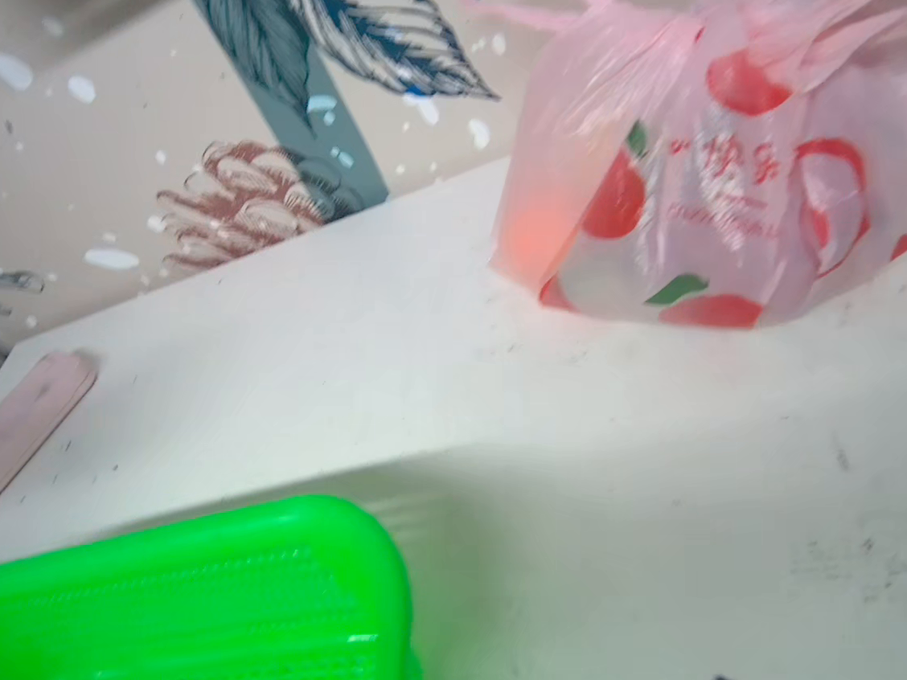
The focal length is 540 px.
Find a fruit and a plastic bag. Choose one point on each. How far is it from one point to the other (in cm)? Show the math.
Fruit: pixel (739, 86), depth ≈ 25.6 cm
Plastic bag: pixel (761, 137), depth ≈ 25.4 cm
Difference in the image plane ≈ 2.5 cm
Depth difference = 25.6 - 25.4 = 0.2 cm
Straight-line distance = sqrt(difference in the image plane^2 + depth difference^2) = sqrt(2.5^2 + 0.2^2) = 2.5 cm
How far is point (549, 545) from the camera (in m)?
0.312
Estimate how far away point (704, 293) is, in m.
0.301
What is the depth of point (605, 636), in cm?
27.4
